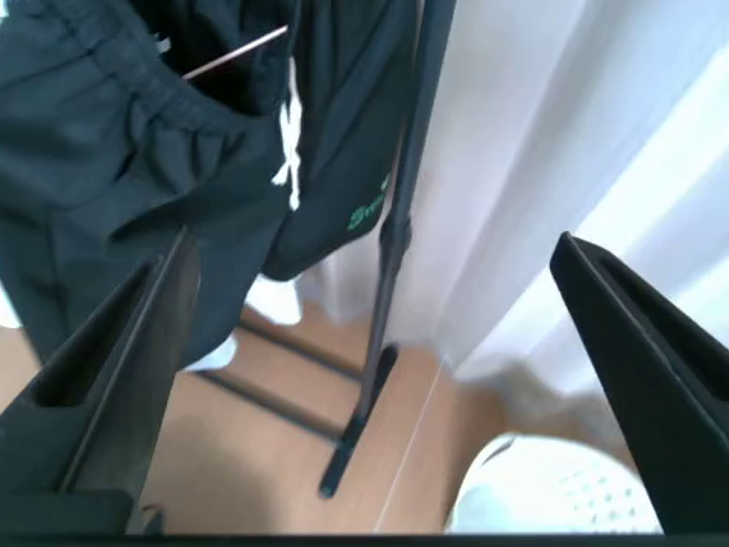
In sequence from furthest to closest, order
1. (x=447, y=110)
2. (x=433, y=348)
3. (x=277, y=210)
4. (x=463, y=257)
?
(x=433, y=348) > (x=463, y=257) > (x=447, y=110) > (x=277, y=210)

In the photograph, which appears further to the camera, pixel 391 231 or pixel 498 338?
pixel 498 338

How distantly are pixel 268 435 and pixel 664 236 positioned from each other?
93.2 centimetres

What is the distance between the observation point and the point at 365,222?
637 millimetres

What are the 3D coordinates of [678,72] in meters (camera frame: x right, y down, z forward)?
(0.313, -0.201, 0.499)

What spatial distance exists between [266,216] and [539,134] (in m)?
0.39

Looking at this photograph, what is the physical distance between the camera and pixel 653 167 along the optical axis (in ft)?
1.97

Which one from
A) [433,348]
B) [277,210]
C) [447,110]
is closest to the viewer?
[277,210]

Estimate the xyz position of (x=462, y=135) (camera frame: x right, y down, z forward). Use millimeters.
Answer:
(141, -200, 718)

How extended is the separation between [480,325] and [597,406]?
0.946ft

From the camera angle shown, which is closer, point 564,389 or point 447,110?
point 447,110

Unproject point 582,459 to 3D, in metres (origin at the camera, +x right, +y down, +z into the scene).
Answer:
(0.431, 0.370, 0.985)

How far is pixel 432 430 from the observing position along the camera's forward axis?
1217mm

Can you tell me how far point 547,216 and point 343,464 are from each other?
0.75 m

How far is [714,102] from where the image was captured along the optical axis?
0.50 metres

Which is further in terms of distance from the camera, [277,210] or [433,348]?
[433,348]

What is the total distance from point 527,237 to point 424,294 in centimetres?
37.5

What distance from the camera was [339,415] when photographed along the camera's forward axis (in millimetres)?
1229

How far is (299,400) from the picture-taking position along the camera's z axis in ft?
4.07

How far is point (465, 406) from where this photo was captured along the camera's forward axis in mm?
1254

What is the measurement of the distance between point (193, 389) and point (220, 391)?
0.07m

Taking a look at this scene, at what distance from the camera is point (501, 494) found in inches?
43.05

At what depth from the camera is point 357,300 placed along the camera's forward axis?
4.265 feet
